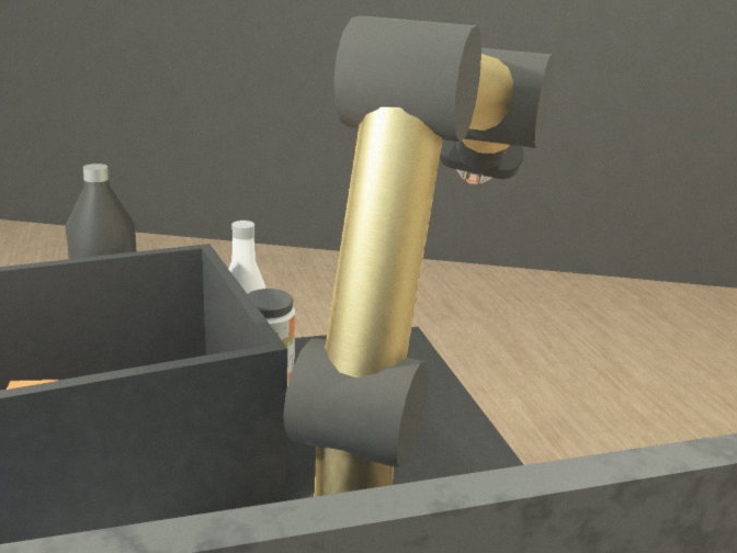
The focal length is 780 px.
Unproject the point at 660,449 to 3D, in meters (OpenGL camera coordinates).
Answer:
(0.134, -0.079, -0.358)

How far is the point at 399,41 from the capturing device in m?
0.673

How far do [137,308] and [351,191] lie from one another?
0.411m

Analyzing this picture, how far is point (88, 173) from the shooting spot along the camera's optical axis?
98.0 centimetres

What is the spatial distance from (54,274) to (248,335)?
0.269 metres

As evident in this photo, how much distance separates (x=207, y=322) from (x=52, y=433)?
34.6 centimetres

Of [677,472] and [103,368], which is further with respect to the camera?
[103,368]

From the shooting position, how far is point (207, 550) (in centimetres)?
28.4

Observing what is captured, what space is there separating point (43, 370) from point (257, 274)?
0.988 ft

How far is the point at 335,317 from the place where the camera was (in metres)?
0.721

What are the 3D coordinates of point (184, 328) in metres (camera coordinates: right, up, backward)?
(-0.246, -0.070, -1.032)

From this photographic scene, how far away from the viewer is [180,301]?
1.014 metres

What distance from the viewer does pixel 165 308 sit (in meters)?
1.009

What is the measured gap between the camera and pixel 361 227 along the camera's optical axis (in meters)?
0.700

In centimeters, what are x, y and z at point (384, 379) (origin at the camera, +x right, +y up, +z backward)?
(1.4, -9.3, -70.3)

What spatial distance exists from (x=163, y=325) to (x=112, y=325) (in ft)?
0.216

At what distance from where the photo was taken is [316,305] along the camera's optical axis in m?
2.958

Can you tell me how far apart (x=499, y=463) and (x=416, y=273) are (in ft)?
1.226

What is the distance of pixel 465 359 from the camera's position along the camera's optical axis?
8.661 feet
